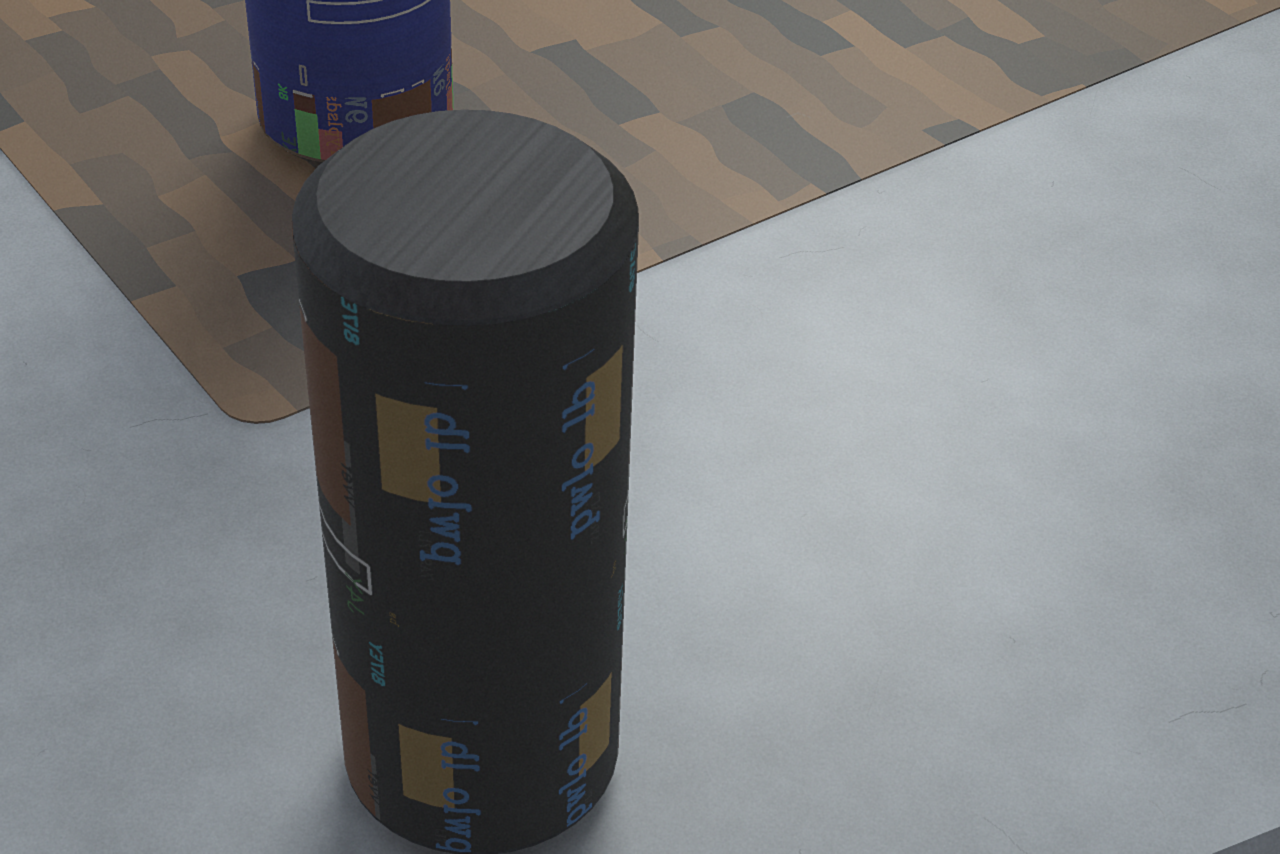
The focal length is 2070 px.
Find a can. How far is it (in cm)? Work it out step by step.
Position in the image: (472, 467)
Edge pixels: (317, 481), (628, 481)
Apparent span = 628 - 317 = 311 px
Actual span ≈ 5.1 cm
Distance from the camera = focal length * actual span / apparent span = 2070 * 5.1 / 311 = 33.9 cm
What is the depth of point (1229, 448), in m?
0.478
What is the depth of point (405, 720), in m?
0.359
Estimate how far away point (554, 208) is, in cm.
31.2
